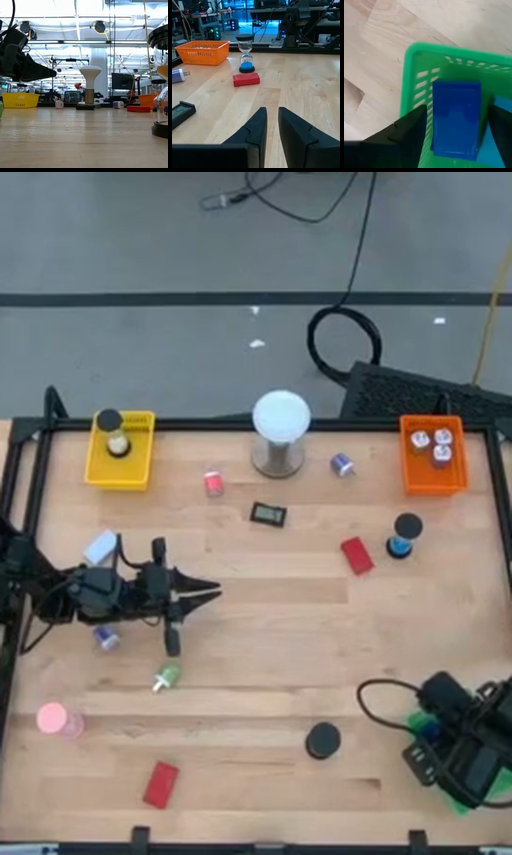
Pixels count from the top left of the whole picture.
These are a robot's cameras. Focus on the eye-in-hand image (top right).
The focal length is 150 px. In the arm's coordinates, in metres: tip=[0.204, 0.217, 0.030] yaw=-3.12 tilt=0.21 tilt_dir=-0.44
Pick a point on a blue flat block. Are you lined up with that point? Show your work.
Blue flat block: at (455, 116)
Where the gripper would land: (457, 110)
Gap right in the image ≈ 0.000 m
Gap up in the image ≈ -0.004 m
Image right, in the arm's axes = (cos(yaw), sin(yaw)) = (cos(-3.12), sin(-3.12)) = (-1.000, -0.022)
Image up, in the arm's axes = (-sin(yaw), cos(yaw)) = (0.022, -1.000)
Move = gap right × image right + gap up × image up = 0.000 × (-1.000, -0.022) + (-0.004) × (0.022, -1.000) = (0.000, 0.004) m
New position = tip + move = (0.204, 0.217) + (0.000, 0.004) = (0.204, 0.221) m
Length of the move = √(0.000² + 0.004²) = 0.004 m
Lined up (within 0.02 m)? 0.004 < 0.02, so yes
